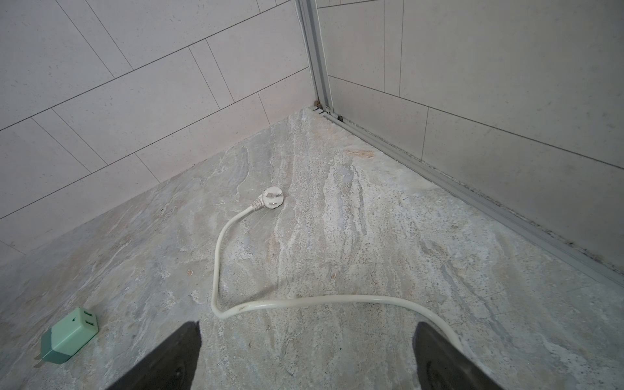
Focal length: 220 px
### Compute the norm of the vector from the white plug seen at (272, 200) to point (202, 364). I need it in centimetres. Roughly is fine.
20 centimeters.

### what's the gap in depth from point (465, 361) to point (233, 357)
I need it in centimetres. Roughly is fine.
15 centimeters.

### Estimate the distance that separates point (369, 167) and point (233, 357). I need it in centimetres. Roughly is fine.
29 centimeters.

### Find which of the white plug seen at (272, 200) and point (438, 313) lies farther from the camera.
The white plug seen at (272, 200).

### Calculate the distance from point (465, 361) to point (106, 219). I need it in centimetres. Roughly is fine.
63 centimeters.

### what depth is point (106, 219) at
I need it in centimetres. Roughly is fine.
48 centimeters.

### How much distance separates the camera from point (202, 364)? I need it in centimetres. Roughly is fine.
22 centimeters.

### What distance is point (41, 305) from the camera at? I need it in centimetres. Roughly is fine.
35 centimeters.

